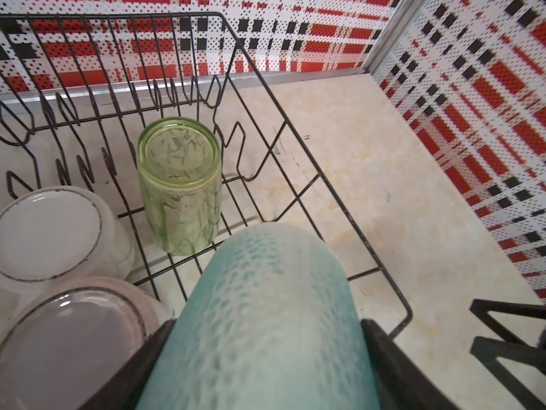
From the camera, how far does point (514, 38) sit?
1.416 ft

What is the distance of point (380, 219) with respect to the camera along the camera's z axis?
42.2 cm

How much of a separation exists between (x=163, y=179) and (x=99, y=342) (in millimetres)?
98

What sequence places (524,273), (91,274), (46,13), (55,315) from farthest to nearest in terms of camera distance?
(524,273) → (46,13) → (91,274) → (55,315)

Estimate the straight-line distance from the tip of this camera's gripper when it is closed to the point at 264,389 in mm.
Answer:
43

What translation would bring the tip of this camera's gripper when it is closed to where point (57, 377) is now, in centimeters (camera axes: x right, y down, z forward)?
(-11.2, 3.5, 2.6)

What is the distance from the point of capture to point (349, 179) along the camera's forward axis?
1.448 feet

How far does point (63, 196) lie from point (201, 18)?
0.36 m

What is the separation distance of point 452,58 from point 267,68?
0.41m

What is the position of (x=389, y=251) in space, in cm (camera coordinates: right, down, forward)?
(19.9, 7.4, 39.9)

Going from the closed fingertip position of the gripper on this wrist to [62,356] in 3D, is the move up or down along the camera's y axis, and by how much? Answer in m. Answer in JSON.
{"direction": "down", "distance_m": 0.027}

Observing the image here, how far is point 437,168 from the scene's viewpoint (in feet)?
1.75

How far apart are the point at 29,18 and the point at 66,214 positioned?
0.904ft

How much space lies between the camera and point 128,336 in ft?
0.45

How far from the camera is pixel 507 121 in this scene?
473mm

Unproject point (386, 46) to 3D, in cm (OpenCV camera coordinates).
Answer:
(29.5, -38.7, 60.6)

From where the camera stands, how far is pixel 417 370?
0.228 feet

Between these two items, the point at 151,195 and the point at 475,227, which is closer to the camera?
the point at 151,195

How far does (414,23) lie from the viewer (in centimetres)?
55.7

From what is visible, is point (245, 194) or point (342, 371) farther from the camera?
point (245, 194)

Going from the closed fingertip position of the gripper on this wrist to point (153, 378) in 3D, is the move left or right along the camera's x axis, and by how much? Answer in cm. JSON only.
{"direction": "left", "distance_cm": 3.2}

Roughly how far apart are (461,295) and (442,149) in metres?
0.34

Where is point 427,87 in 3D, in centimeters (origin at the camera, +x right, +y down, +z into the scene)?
(38.0, -27.0, 57.4)

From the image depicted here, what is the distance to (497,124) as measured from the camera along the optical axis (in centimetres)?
48.7

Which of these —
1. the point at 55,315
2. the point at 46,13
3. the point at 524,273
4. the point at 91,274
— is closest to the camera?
the point at 55,315

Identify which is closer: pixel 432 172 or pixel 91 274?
pixel 91 274

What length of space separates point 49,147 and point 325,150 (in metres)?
0.43
